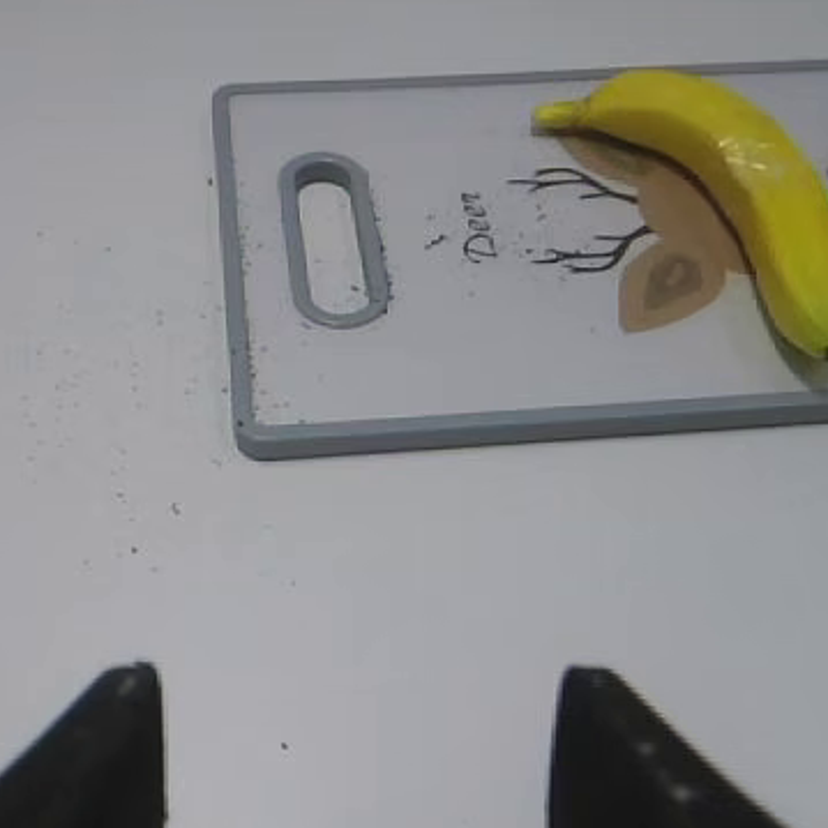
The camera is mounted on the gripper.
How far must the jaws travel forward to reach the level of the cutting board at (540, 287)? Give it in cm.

Something like 36.3 centimetres.

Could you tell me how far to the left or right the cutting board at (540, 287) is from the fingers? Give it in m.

0.080 metres right or so.

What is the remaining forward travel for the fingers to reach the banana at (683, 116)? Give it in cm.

Approximately 40.4 centimetres.

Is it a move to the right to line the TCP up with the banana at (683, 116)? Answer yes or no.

Yes.

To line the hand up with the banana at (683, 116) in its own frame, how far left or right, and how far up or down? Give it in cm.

Go 14.3 centimetres right and 3.7 centimetres up.

